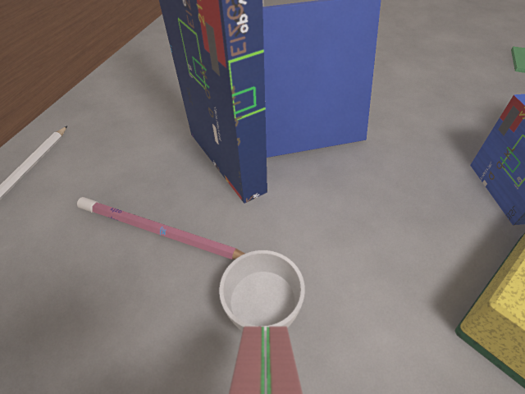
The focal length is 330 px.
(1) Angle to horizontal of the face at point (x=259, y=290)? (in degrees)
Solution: 0 deg
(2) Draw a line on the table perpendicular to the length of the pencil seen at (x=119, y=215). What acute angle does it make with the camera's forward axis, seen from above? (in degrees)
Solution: 21 deg
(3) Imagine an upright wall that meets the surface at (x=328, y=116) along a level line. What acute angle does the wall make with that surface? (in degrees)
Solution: 15 deg
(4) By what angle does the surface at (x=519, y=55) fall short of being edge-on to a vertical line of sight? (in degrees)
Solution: 89 deg
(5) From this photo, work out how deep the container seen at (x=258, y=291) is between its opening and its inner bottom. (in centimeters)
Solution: 1.7 cm
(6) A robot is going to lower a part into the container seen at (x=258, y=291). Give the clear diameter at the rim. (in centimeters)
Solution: 4.1 cm
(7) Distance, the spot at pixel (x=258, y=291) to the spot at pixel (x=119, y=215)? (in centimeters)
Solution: 11.2 cm
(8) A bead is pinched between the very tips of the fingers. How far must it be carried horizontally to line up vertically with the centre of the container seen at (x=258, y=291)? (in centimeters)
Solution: 4.2 cm
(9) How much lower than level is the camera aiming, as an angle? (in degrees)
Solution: 49 deg
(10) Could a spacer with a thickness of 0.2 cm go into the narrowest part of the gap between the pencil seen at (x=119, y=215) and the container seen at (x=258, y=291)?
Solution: yep
